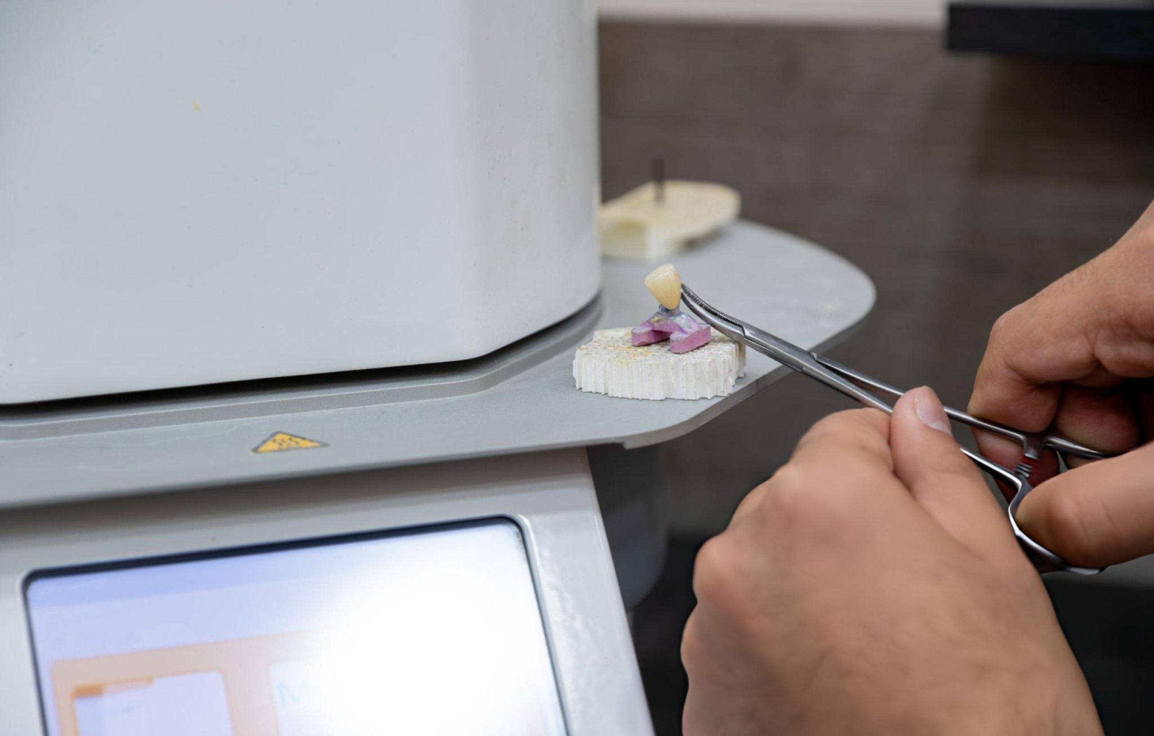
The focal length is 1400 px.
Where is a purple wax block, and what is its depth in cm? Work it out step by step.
Pixel: (672, 331)
Endpoints: (632, 329), (712, 333)
Size in pixels = √((712 − 632)² + (333 − 329)²) = 80 px
Actual size ≈ 2.4 cm
Depth = focal length × actual size ÷ size in pixels = 1400 × 2.4 ÷ 80 = 42.0 cm
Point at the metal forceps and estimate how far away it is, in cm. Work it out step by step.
Pixel: (868, 399)
Endpoints: (681, 288), (1096, 568)
Size in pixels = √((1096 − 681)² + (568 − 288)²) = 501 px
Actual size ≈ 14.9 cm
Depth = focal length × actual size ÷ size in pixels = 1400 × 14.9 ÷ 501 = 41.6 cm
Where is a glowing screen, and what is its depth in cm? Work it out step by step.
Pixel: (302, 640)
Endpoints: (34, 649), (543, 631)
Size in pixels = √((543 − 34)² + (649 − 631)²) = 509 px
Actual size ≈ 13.6 cm
Depth = focal length × actual size ÷ size in pixels = 1400 × 13.6 ÷ 509 = 37.4 cm
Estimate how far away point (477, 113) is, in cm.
39.7
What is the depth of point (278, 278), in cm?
39.5
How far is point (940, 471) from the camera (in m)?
0.369
